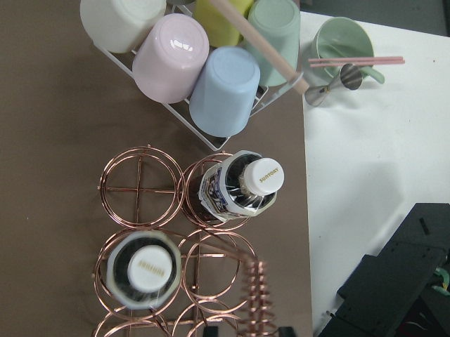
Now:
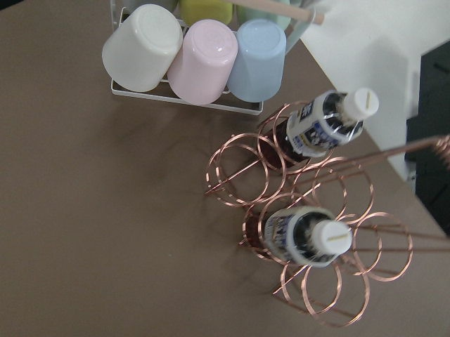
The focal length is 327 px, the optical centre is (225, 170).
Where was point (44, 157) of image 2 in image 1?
out of view
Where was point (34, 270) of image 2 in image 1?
out of view
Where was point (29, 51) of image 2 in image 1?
out of view
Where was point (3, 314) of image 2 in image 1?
out of view
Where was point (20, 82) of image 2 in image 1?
out of view
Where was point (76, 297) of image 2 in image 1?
out of view
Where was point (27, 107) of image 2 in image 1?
out of view
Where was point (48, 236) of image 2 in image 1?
out of view
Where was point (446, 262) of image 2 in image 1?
out of view
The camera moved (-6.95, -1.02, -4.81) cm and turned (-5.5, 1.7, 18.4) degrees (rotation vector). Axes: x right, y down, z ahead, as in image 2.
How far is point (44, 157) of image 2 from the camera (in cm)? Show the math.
Match in image 1: out of view, so can't triangulate
Depth: about 44.1 cm
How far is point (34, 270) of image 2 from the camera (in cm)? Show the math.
Match in image 1: out of view, so can't triangulate
Depth: about 42.5 cm
